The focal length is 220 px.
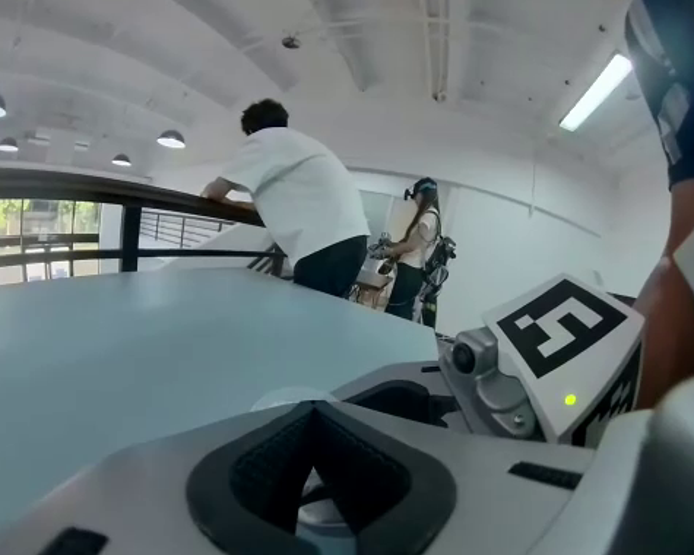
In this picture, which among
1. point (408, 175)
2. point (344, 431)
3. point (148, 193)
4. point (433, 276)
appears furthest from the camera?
point (408, 175)

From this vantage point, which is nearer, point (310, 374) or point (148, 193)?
point (310, 374)

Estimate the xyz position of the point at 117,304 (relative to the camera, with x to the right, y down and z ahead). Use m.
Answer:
(-0.450, 0.048, 0.296)

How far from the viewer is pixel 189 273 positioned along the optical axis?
0.623m

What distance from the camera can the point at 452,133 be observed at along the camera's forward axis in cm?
282.5

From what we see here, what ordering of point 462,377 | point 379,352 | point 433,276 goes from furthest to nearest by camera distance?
point 433,276 → point 379,352 → point 462,377

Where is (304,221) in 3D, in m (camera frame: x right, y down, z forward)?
(-0.162, -0.223, 0.844)

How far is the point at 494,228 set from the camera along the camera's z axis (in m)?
2.833

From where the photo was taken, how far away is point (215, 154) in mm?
3777

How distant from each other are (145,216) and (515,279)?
8184 mm

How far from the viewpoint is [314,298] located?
71.9 centimetres

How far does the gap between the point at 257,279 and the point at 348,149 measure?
3.146 meters

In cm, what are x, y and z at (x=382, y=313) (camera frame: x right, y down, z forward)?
(12.1, 12.1, 75.0)

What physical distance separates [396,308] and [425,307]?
0.308m

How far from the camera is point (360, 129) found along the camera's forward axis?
3117 millimetres

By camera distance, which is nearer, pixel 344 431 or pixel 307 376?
pixel 344 431

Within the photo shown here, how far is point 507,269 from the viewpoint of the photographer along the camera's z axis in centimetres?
283.5

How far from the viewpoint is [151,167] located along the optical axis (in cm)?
430.5

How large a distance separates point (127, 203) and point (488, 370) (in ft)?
2.983

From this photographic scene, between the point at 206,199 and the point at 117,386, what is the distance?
0.856 meters

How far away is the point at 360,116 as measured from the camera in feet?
10.150

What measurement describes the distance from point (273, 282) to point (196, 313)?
0.415 m

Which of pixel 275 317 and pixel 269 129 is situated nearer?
pixel 275 317
